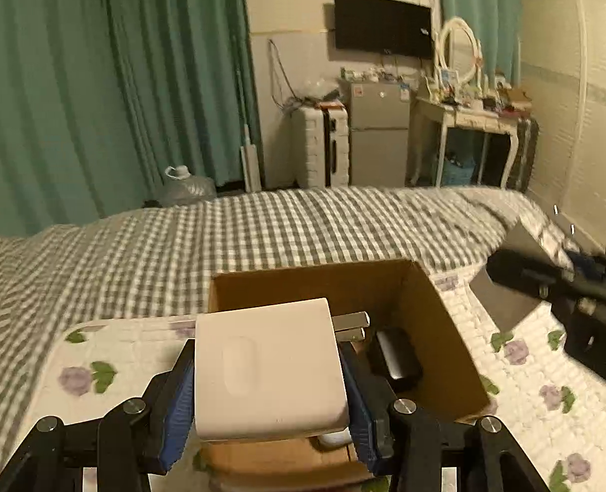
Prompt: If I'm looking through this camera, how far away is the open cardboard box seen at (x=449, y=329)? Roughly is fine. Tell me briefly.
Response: 26 cm or so.

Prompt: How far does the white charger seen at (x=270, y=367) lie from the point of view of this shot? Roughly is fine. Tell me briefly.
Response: Maybe 10 cm.

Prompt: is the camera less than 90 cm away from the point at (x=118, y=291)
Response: yes

